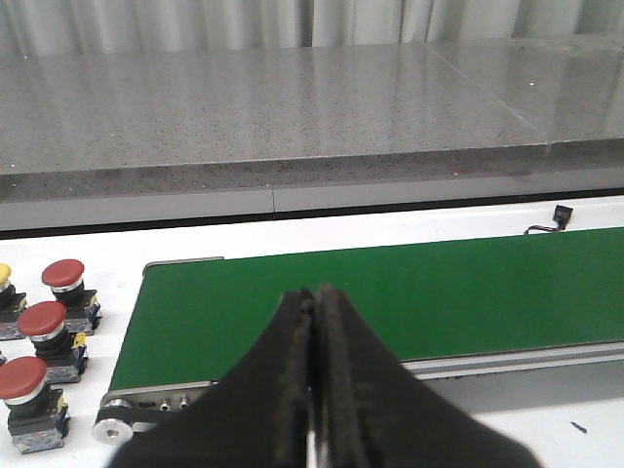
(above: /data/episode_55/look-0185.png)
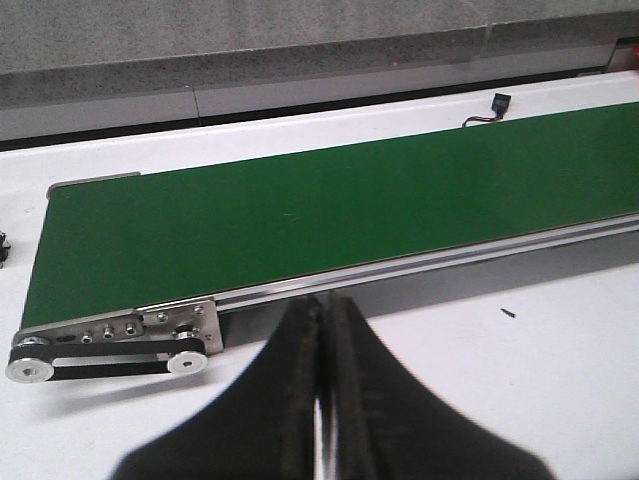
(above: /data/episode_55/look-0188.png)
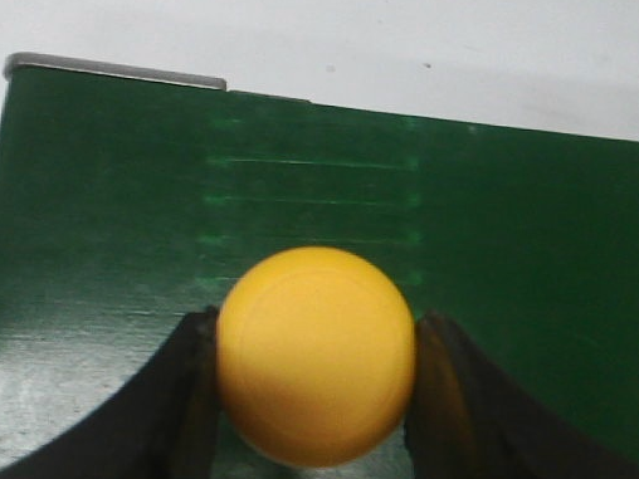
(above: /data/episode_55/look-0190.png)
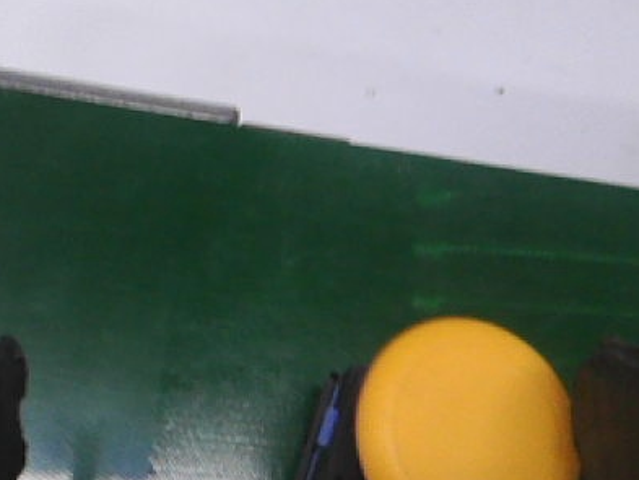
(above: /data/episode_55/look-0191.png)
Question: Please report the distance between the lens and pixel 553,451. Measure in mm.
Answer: 121 millimetres

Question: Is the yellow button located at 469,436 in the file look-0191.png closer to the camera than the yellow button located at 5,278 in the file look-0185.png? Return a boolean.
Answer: true

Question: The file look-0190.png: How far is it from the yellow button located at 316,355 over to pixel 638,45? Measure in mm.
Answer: 345 millimetres

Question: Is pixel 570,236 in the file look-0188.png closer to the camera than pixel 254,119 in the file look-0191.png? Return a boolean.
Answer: false

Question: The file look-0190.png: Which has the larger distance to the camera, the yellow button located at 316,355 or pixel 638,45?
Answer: pixel 638,45

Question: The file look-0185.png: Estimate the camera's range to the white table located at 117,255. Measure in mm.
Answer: 607 millimetres

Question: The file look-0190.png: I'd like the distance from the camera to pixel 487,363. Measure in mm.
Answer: 100 millimetres

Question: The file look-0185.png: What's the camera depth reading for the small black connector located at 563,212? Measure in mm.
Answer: 650 millimetres

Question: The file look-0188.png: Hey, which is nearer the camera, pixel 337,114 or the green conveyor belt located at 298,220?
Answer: the green conveyor belt located at 298,220

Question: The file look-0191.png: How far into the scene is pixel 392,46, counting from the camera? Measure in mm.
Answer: 328 millimetres

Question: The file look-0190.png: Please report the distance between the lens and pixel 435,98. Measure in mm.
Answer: 331 millimetres

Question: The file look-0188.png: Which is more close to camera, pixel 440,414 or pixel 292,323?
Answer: pixel 440,414

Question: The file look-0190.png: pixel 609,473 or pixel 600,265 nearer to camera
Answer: pixel 609,473

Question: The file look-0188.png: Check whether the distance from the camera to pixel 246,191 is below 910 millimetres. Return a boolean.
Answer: true

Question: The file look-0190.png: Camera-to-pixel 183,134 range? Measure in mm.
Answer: 226 millimetres

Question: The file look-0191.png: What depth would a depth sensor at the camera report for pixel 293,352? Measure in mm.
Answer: 207 millimetres

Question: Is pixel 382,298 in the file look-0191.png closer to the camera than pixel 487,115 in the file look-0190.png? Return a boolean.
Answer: true

